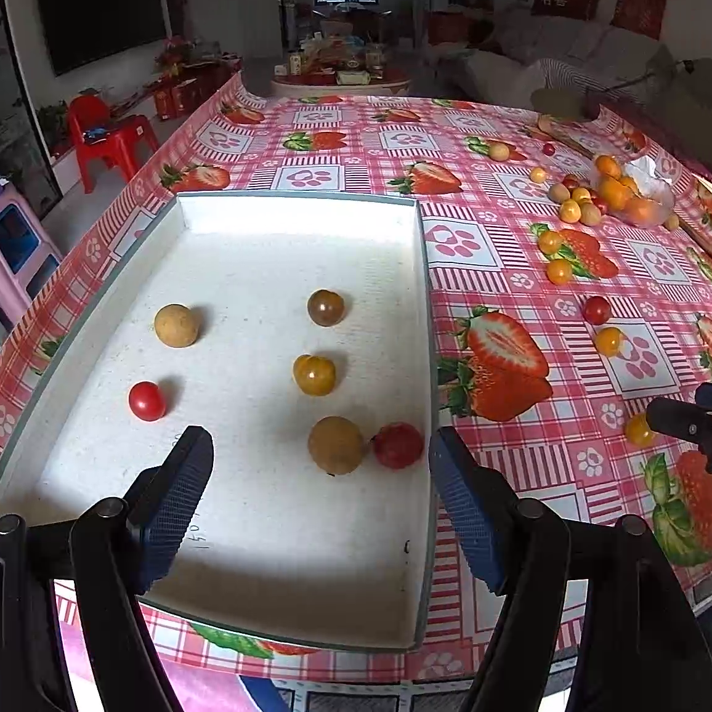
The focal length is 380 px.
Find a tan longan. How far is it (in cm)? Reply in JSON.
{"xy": [177, 326], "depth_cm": 21.2}
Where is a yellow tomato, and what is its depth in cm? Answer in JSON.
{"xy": [314, 375], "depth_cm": 18.9}
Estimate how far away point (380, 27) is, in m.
3.810
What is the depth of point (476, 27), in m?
2.527
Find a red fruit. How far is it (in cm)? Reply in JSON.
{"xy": [398, 446], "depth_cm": 16.4}
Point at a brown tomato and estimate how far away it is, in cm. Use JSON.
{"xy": [325, 307], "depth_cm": 22.2}
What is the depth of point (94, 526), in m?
0.062
